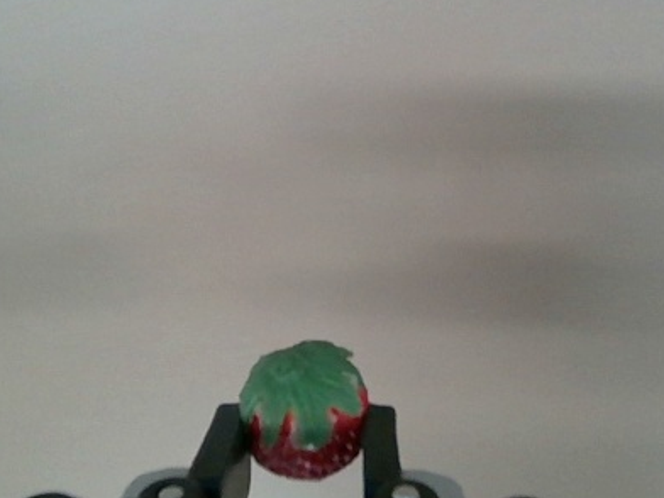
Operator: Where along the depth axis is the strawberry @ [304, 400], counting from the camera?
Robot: 0.145 m.
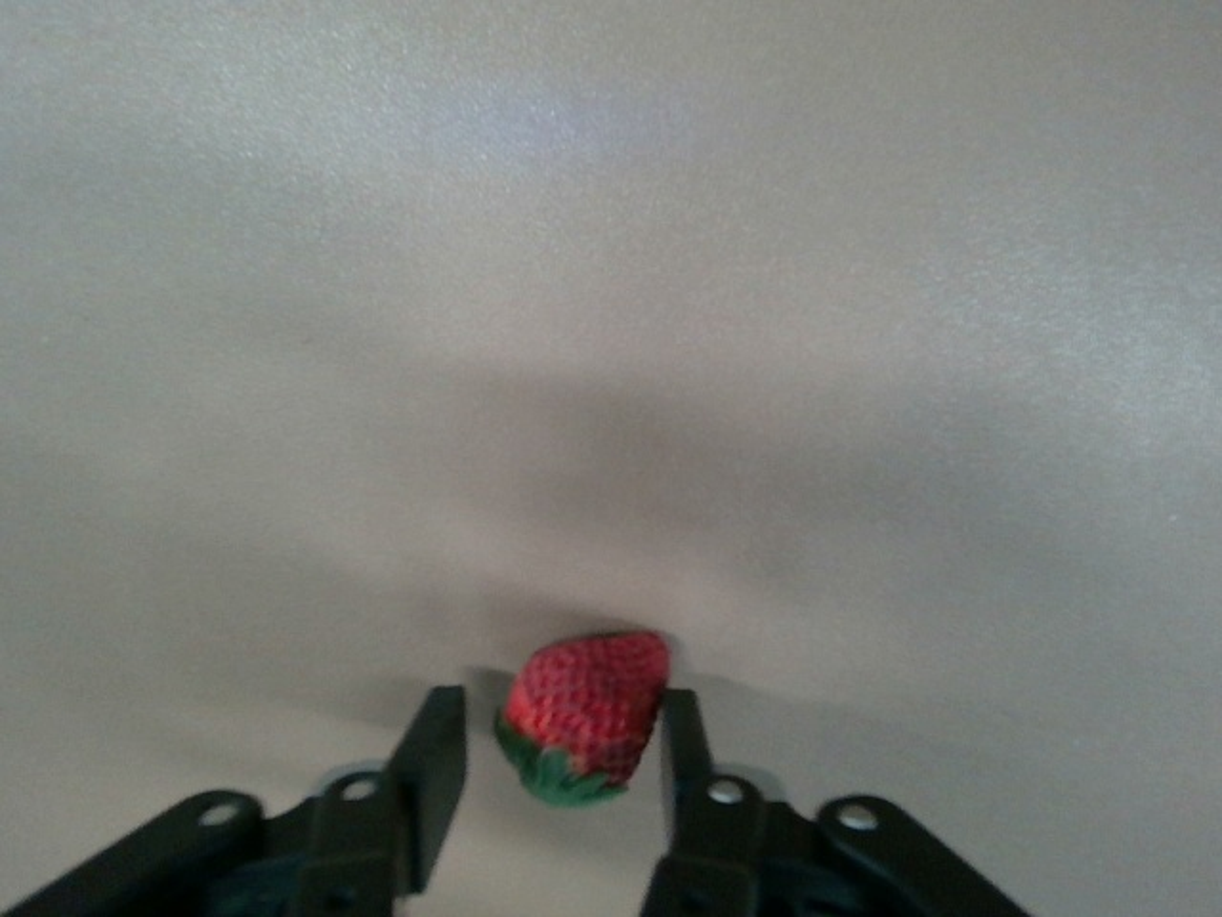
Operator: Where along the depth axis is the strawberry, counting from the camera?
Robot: 0.137 m.
